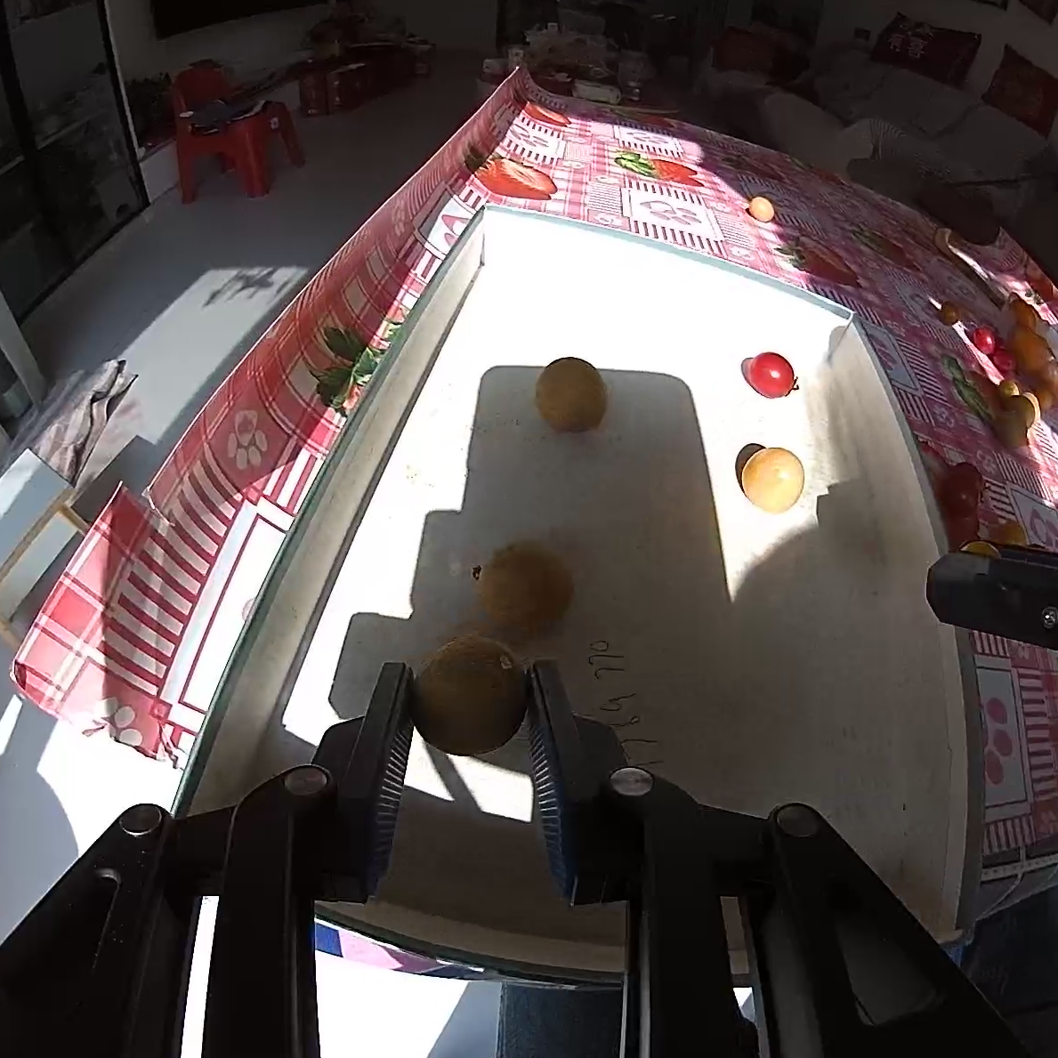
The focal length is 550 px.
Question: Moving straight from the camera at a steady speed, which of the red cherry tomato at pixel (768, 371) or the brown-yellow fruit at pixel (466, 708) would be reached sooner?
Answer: The brown-yellow fruit

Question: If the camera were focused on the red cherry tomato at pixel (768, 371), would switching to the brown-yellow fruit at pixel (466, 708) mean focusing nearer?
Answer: Yes

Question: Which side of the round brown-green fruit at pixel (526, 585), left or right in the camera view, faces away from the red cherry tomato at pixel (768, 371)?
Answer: Left

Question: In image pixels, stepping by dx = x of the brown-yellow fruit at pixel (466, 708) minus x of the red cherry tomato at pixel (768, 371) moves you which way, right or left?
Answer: Left

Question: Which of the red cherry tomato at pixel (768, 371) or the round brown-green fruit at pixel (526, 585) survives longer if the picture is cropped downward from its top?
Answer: The round brown-green fruit

